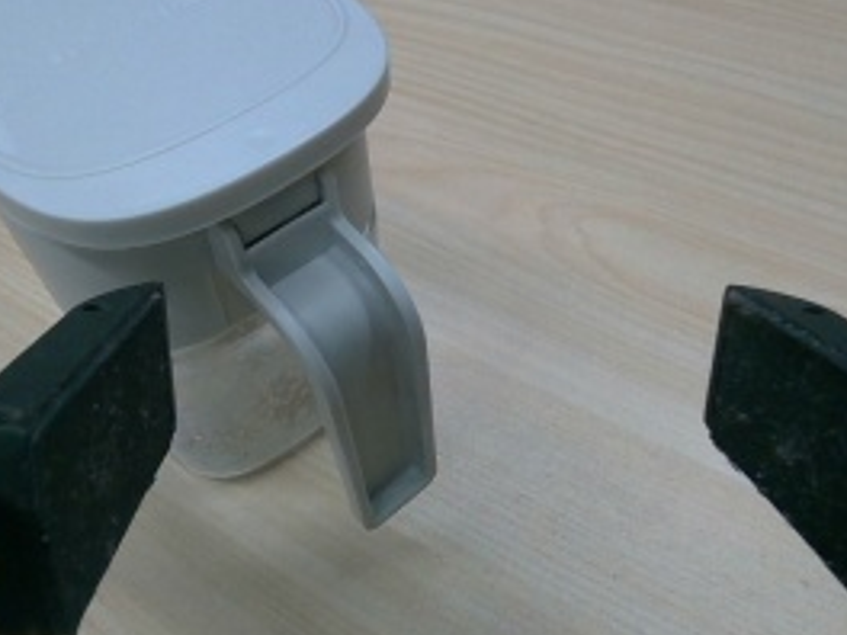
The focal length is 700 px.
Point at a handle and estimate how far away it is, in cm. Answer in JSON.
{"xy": [309, 270], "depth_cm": 12.3}
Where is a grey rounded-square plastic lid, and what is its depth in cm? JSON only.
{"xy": [155, 75], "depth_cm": 12.1}
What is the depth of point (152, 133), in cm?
11.1
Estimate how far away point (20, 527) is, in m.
0.065
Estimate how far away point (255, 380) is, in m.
0.159
